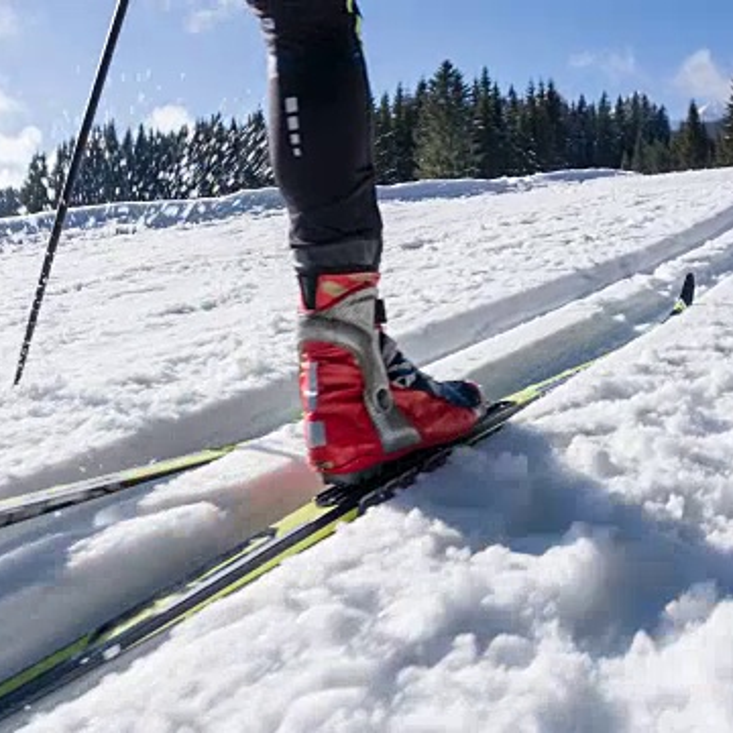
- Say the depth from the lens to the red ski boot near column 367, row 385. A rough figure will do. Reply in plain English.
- The red ski boot near column 367, row 385 lies at roughly 120 cm from the camera.
